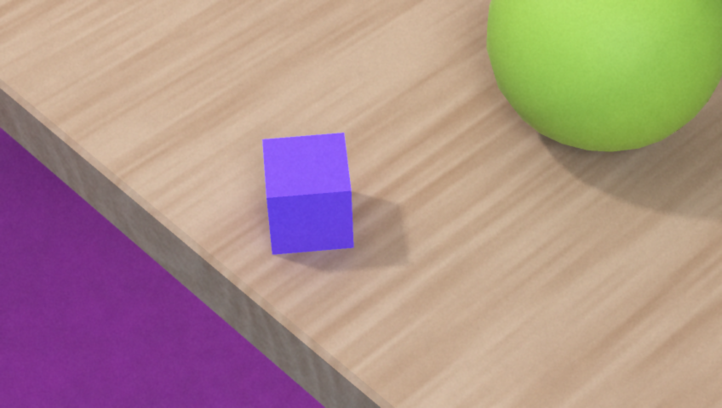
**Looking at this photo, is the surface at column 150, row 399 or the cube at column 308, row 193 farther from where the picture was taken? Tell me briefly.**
That's the surface at column 150, row 399.

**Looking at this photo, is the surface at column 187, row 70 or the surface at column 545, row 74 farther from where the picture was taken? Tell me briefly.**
That's the surface at column 187, row 70.

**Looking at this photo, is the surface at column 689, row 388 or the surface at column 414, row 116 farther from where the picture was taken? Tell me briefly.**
That's the surface at column 414, row 116.

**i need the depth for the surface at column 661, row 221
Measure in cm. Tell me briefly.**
Its depth is about 51.8 cm.

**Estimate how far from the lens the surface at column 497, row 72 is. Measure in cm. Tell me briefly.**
Looks like 52.1 cm.

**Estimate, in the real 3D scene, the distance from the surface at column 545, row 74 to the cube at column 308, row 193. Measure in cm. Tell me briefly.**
Best guess: 8.4 cm.

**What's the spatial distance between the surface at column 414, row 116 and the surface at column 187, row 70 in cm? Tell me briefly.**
My estimate is 8.7 cm.

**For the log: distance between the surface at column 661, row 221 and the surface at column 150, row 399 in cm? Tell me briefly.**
approx 106.3 cm

